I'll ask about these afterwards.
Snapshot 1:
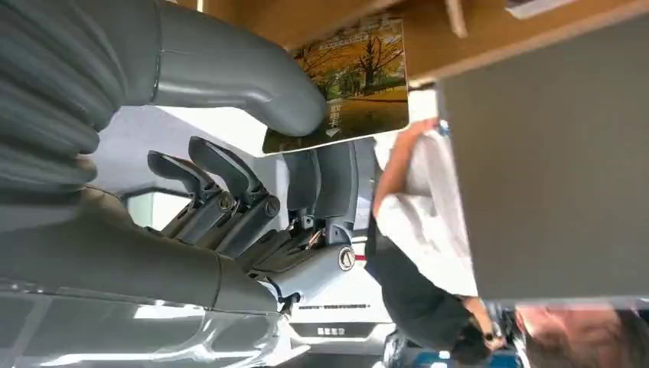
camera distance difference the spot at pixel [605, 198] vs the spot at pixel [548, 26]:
8.2 cm
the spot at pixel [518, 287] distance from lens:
20.1 cm
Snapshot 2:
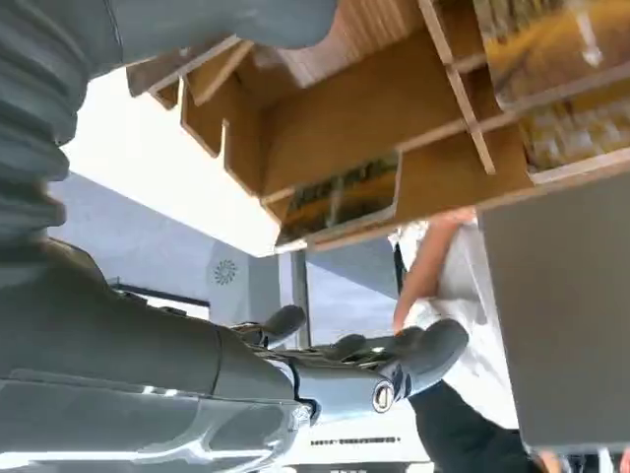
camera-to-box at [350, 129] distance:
18.4 cm
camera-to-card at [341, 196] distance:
17.1 cm
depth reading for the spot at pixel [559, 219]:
27.8 cm
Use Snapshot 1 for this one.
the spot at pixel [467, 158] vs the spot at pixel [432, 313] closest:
the spot at pixel [467, 158]
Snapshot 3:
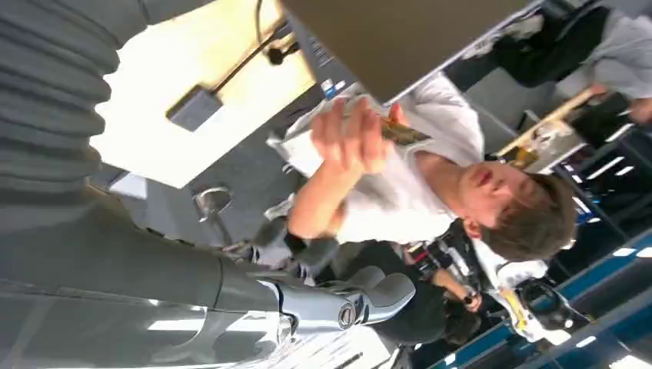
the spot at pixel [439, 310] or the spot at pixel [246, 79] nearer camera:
the spot at pixel [246, 79]
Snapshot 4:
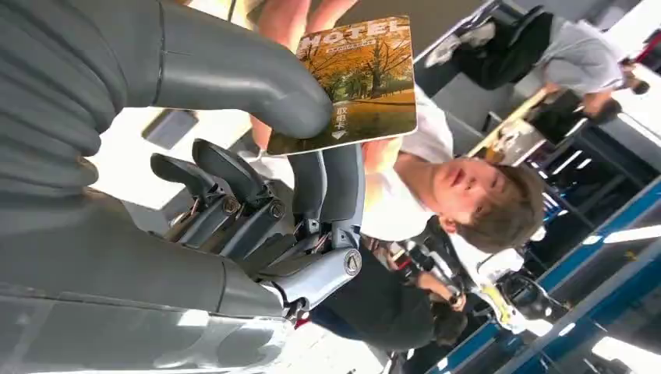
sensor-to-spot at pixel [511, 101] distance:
253.8 cm
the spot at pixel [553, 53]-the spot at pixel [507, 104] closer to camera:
the spot at pixel [553, 53]
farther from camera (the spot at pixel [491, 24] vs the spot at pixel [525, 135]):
the spot at pixel [525, 135]
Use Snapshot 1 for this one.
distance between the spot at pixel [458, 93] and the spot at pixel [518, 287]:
16.1 cm
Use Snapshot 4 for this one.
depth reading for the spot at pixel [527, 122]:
257.1 cm
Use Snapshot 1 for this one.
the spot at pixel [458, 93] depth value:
27.9 cm
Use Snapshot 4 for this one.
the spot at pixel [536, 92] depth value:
241.4 cm
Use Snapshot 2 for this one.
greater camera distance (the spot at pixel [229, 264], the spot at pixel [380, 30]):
the spot at pixel [229, 264]
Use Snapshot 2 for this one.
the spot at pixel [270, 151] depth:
21.0 cm
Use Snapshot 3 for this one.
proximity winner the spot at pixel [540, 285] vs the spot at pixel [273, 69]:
the spot at pixel [273, 69]
